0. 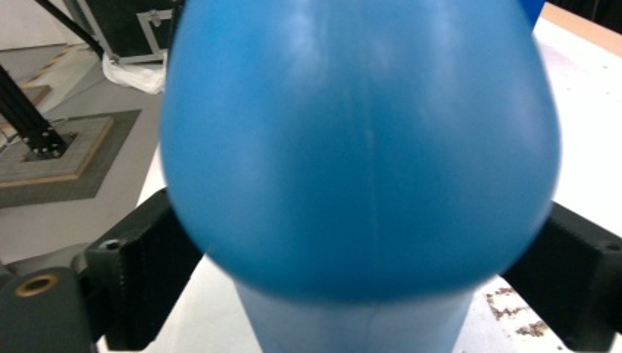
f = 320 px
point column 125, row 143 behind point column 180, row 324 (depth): 49 inches
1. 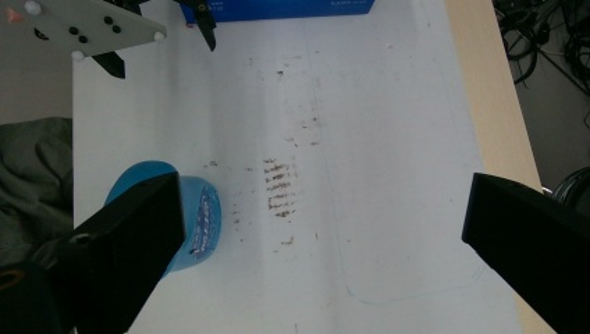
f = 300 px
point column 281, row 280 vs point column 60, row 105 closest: point column 281, row 280
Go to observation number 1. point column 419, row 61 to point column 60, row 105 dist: 45 inches
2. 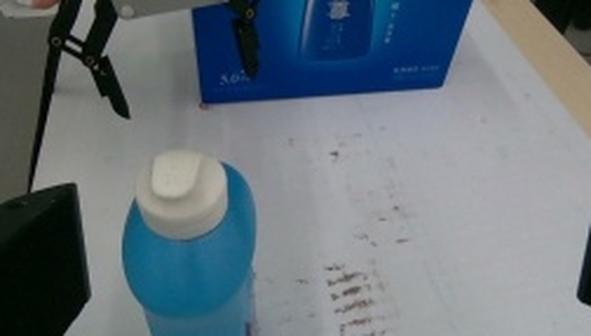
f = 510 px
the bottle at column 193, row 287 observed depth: 7 inches
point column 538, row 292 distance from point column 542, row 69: 12 inches
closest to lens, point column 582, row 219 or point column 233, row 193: point column 233, row 193
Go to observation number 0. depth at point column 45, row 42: 93 inches
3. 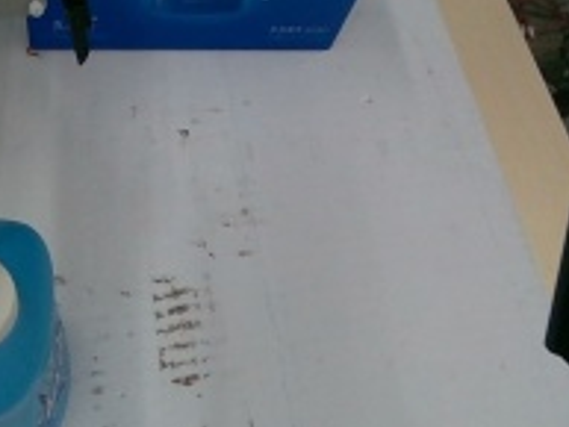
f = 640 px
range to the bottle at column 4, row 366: 9 inches
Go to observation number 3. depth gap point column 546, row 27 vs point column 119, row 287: 47 inches
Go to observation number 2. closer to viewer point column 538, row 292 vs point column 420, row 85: point column 538, row 292
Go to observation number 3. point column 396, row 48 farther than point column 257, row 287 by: 5 inches
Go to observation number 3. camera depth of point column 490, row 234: 20 inches
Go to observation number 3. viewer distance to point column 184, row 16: 18 inches
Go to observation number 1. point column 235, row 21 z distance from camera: 16 inches
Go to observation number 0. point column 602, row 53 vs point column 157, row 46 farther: point column 157, row 46
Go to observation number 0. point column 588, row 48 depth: 15 inches
